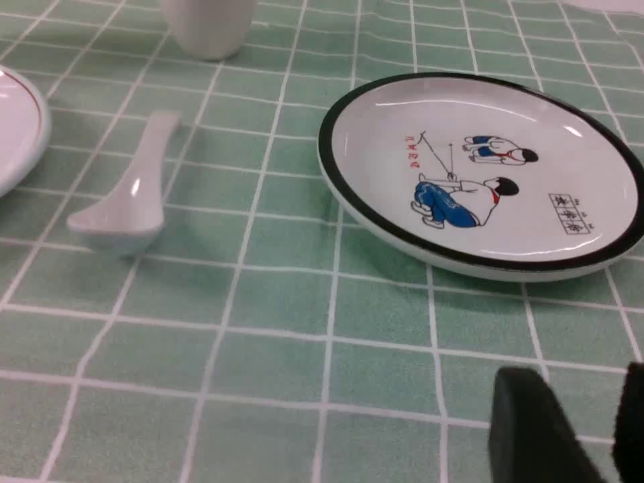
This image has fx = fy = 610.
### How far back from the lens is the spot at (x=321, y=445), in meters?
It's roughly 0.24m from the lens.

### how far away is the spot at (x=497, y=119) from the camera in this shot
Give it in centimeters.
42cm.

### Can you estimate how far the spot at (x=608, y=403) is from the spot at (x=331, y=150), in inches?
Around 8in, point to point.

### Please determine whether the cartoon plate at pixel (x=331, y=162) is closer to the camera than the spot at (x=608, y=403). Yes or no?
no

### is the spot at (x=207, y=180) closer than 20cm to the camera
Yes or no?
no

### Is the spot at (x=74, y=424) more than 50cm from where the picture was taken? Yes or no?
no

